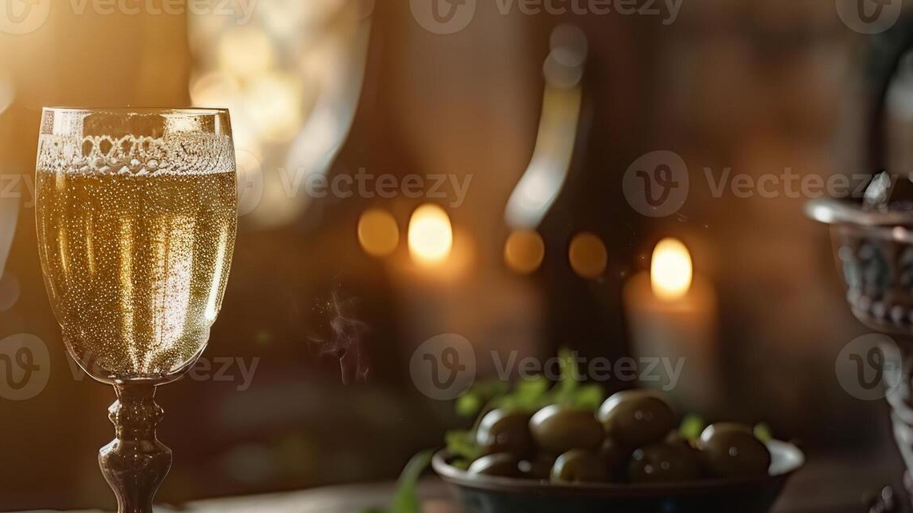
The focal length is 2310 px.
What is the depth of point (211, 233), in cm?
80.8
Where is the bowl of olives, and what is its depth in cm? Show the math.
Position in the image: (613, 475)
Endpoints: (444, 478), (801, 464)
Apparent size = sqrt((801 - 444)**2 + (478 - 464)**2) = 357 px
Physical size ~ 14.4 cm
Distance = focal length * physical size / apparent size = 2310 * 14.4 / 357 = 93.2 cm
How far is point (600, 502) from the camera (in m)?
0.911
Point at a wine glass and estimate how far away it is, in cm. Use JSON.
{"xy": [134, 335], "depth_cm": 81.0}
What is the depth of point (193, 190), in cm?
80.2
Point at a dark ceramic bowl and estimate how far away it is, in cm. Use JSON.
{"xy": [615, 507], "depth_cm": 90.9}
